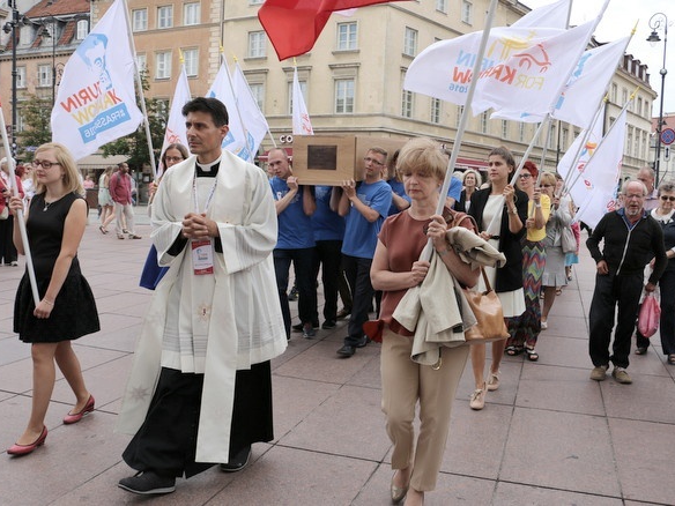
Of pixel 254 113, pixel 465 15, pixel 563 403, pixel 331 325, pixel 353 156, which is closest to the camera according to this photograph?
pixel 563 403

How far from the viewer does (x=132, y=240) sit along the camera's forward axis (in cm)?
1743

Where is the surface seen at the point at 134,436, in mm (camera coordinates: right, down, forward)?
(-1096, 990, 3576)

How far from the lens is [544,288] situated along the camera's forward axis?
8243mm

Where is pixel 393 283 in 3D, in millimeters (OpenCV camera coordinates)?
(276, 151, 3263)

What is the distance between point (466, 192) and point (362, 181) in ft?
13.7

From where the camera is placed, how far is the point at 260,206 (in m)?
3.69

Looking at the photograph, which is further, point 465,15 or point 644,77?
point 644,77

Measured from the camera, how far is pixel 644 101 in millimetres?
72242

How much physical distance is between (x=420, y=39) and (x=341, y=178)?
35.3 metres

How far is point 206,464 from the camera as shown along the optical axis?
3632mm

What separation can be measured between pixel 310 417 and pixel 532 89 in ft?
10.4

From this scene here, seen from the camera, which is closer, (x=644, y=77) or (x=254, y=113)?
(x=254, y=113)

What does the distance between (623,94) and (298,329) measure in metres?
67.5

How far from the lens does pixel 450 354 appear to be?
324 cm

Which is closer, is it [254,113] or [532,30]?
[532,30]

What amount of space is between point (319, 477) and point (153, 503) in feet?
2.96

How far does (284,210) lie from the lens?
22.7ft

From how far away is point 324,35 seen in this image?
38279 millimetres

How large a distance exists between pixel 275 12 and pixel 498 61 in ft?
8.34

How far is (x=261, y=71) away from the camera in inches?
1614

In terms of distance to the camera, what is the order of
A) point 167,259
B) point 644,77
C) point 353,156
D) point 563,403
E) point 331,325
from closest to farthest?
1. point 167,259
2. point 563,403
3. point 353,156
4. point 331,325
5. point 644,77

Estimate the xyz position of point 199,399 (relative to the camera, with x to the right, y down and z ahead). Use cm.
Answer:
(-75, 79, 359)
